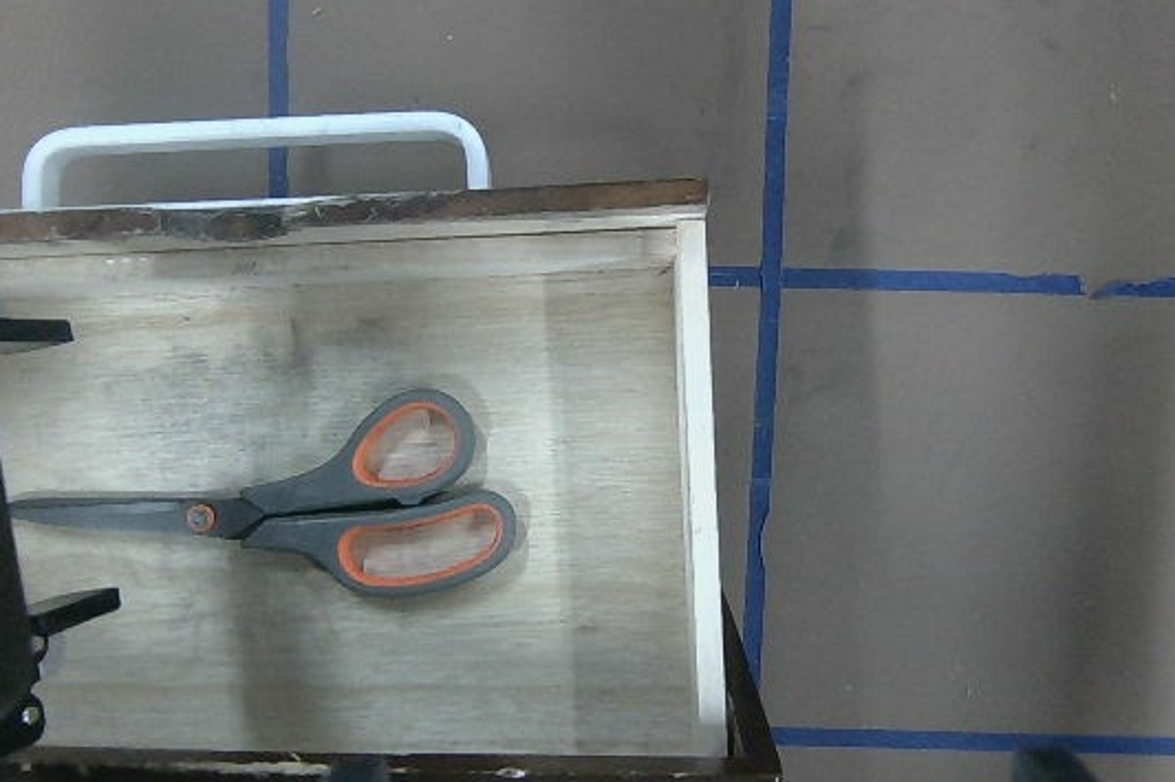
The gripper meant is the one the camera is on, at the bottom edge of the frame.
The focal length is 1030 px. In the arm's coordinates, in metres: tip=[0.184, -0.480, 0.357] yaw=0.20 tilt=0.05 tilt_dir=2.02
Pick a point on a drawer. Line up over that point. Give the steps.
Drawer: pixel (691, 487)
Spot straight below the gripper: (658, 507)
Offset right in the picture ≈ 0.011 m
Offset up in the picture ≈ 0.014 m
Picture right, in the arm's axes = (cos(yaw), sin(yaw)) = (cos(0.20), sin(0.20)) = (0.980, 0.199)
Picture up, in the arm's axes = (-sin(yaw), cos(yaw)) = (-0.199, 0.980)
Move = offset right × picture right + offset up × picture up = 0.011 × (0.980, 0.199) + 0.014 × (-0.199, 0.980) = (0.008, 0.016) m
Goal = tip + move = (0.184, -0.480) + (0.008, 0.016) = (0.192, -0.464) m
Distance to move = √(0.008² + 0.016²) = 0.018 m
Lined up before the move (within 0.02 m)? 0.018 < 0.02, so yes
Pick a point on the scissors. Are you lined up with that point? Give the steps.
Scissors: pixel (329, 523)
Spot straight below the gripper: (658, 507)
Offset right in the picture ≈ -0.126 m
Offset up in the picture ≈ -0.002 m
Picture right, in the arm's axes = (cos(yaw), sin(yaw)) = (cos(0.20), sin(0.20)) = (0.980, 0.199)
Picture up, in the arm's axes = (-sin(yaw), cos(yaw)) = (-0.199, 0.980)
Move = offset right × picture right + offset up × picture up = -0.126 × (0.980, 0.199) + (-0.002) × (-0.199, 0.980) = (-0.123, -0.027) m
Goal = tip + move = (0.184, -0.480) + (-0.123, -0.027) = (0.061, -0.507) m
Distance to move = √((-0.123)² + (-0.027)²) = 0.126 m
Lined up (within 0.02 m)? 0.126 ≥ 0.02, so no
